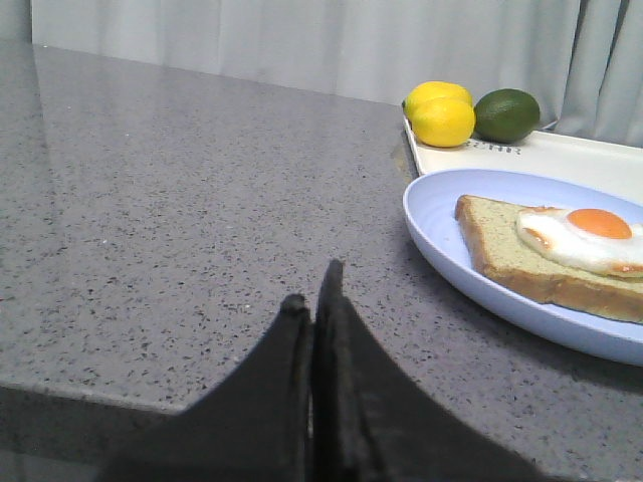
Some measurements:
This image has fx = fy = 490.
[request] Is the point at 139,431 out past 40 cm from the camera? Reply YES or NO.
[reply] NO.
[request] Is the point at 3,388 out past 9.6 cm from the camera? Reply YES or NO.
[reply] YES.
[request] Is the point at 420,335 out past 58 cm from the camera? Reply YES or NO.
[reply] NO.
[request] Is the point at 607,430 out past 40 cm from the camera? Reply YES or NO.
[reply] NO.
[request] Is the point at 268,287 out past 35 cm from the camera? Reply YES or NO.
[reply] NO.
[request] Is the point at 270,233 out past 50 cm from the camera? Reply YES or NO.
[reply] NO.
